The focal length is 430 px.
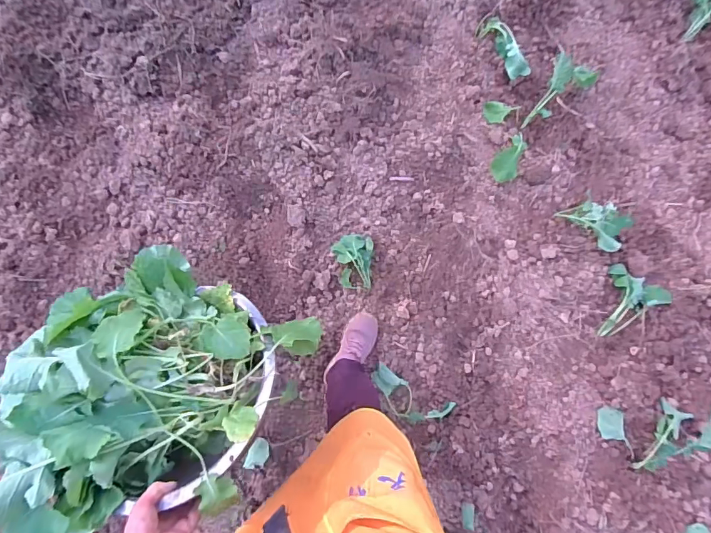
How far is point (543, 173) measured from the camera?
1400 millimetres

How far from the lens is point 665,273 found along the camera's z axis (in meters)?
1.336

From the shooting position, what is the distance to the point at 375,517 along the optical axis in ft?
1.981

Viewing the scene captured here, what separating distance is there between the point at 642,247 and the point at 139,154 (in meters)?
1.622

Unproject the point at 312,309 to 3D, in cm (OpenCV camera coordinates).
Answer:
(-13.2, 13.2, 134.1)

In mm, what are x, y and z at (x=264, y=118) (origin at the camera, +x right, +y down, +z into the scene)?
(-295, -479, 1406)

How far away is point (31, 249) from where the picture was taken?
1.340 m

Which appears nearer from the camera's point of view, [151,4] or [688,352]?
[688,352]

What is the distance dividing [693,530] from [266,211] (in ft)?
5.057

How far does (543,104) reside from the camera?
53.40 inches

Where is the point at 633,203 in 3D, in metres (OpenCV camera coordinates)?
(0.897, -0.205, 1.405)

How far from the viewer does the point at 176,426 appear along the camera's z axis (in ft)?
1.974

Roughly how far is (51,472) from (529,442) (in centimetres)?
113.5

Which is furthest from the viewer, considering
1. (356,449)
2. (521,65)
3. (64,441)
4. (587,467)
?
(521,65)

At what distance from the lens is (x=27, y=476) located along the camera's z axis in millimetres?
554

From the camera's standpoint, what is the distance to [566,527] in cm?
119.9

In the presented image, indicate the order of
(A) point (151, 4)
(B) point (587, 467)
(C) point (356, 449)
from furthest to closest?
(A) point (151, 4) > (B) point (587, 467) > (C) point (356, 449)

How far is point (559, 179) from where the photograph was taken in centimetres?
140.7

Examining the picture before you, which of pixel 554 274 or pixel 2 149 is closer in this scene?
pixel 554 274

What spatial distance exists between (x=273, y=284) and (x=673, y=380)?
122.4 cm

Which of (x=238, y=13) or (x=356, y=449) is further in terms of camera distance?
(x=238, y=13)

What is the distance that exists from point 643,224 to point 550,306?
446 millimetres

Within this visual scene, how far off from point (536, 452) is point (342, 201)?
943 millimetres
